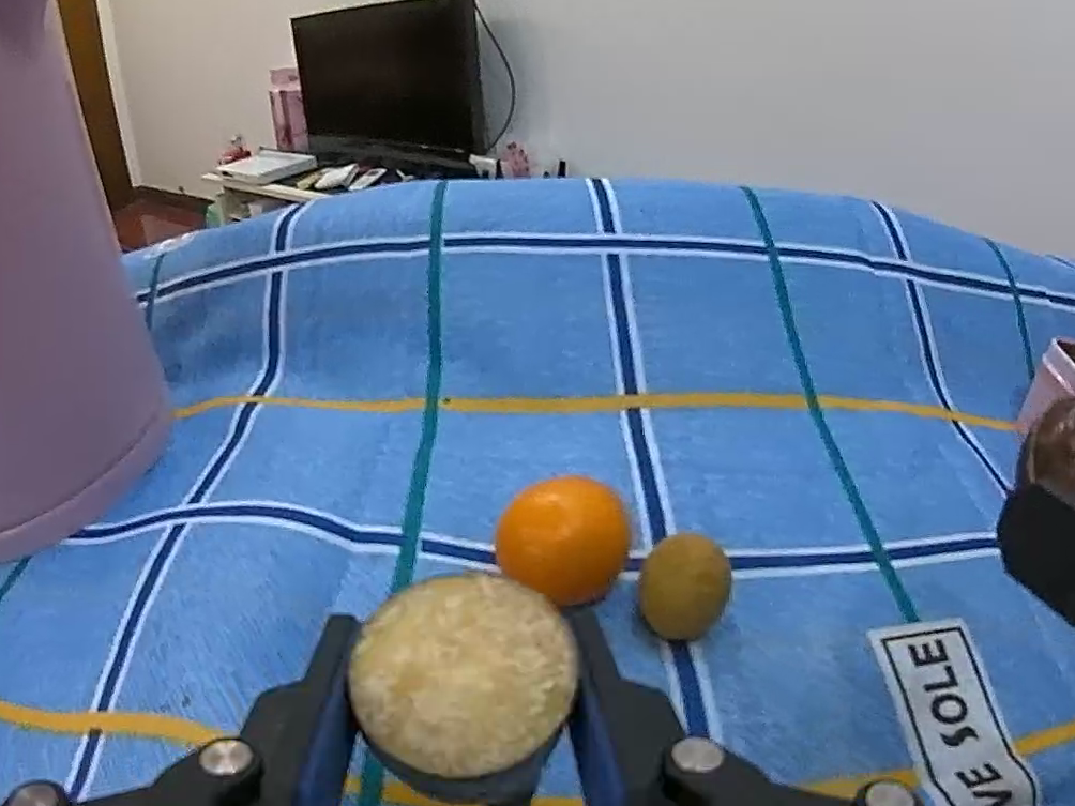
> If a function returns true when its first argument is farther from the camera, does `check(the small brownish-green fruit at (684, 586), the cut half fruit at (462, 677))` return true?
yes
> Which side of the cut half fruit at (462, 677) is the inner side, facing the small brownish-green fruit at (684, 586), in the image, right or left?
right
> If a second camera were placed far out along the first camera's view direction, facing back at it, which object would it see as closer, the cut half fruit at (462, 677) or the small brownish-green fruit at (684, 586)?
the small brownish-green fruit
> If the aim is to nudge the small brownish-green fruit at (684, 586) so it ends up further from the cut half fruit at (462, 677), should the gripper contact the small brownish-green fruit at (684, 586) on its left or right side from the camera's perspective?
left
